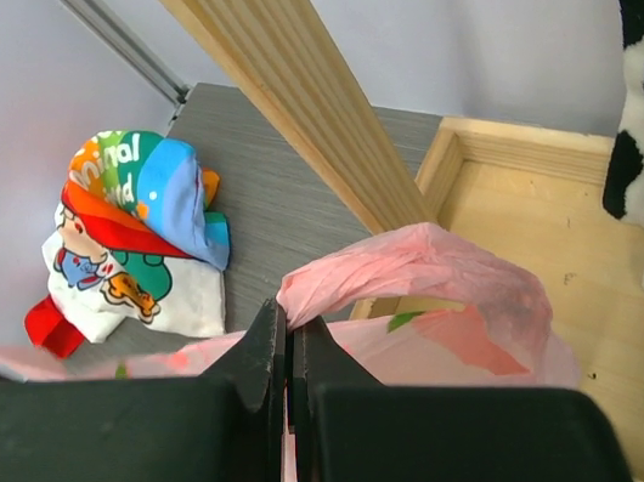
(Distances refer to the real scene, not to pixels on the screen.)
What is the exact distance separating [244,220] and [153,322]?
153mm

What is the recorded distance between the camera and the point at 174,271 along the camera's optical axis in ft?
1.653

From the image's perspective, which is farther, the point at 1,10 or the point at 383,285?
the point at 1,10

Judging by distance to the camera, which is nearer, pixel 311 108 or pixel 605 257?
pixel 311 108

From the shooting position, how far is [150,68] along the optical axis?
2.265 feet

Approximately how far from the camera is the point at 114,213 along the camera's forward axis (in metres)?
0.530

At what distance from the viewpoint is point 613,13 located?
1.025 ft

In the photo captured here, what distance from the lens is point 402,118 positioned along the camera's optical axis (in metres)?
0.515

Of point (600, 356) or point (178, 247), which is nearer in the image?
point (600, 356)

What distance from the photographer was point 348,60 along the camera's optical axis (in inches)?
19.15

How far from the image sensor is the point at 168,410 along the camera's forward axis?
0.032 meters

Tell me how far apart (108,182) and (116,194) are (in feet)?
0.057

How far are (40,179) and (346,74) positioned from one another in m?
0.549

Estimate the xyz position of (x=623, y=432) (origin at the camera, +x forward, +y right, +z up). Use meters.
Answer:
(0.321, 0.203, -0.129)

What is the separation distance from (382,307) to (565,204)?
173 millimetres

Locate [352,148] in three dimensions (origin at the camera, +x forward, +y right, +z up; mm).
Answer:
(271, 17, 52)

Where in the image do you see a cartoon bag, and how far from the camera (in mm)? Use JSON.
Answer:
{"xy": [136, 239], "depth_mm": 517}

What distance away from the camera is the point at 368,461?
0.031 m
